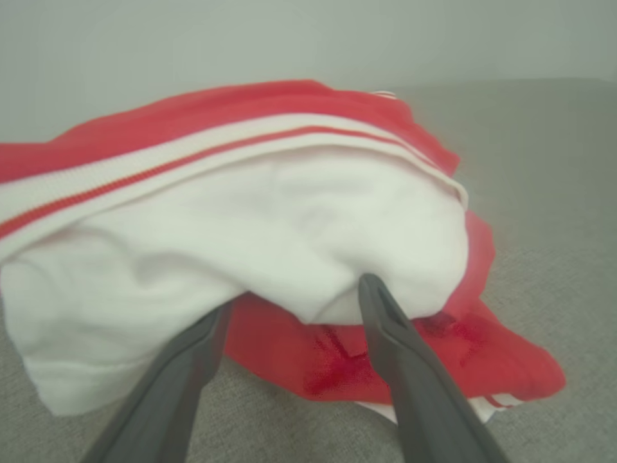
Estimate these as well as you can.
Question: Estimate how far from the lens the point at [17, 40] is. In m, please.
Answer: about 0.32 m

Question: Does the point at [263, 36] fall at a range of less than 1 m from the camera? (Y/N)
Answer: Y

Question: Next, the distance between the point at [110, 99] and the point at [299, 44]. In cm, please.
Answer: about 27 cm

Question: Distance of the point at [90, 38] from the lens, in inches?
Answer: about 14 in

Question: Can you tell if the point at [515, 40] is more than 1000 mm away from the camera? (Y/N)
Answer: N

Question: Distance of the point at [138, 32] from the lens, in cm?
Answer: about 37 cm

